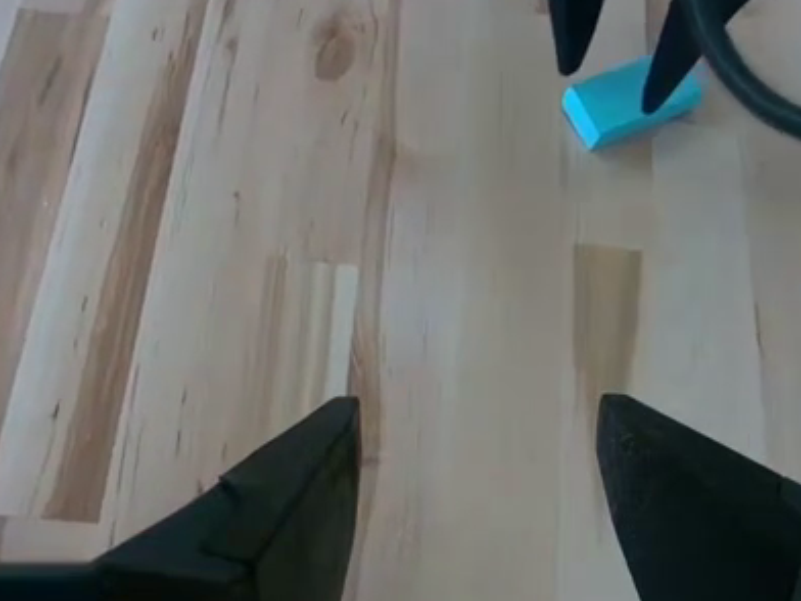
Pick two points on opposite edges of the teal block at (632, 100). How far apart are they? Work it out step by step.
True size ≈ 3.1 cm
Endpoints: (620, 68), (643, 129)
Size in pixels = √((643 − 620)² + (129 − 68)²) = 65 px
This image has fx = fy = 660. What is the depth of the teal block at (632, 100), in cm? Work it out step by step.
Distance = focal length × true size / size in pixels = 660 × 3.1 / 65 = 31.5 cm
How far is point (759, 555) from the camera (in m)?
0.06
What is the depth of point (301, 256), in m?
0.29
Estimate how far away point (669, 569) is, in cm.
8.2
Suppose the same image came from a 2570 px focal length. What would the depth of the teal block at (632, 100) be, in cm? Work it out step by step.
Distance = focal length × true size / size in pixels = 2570 × 3.1 / 65 = 122.6 cm
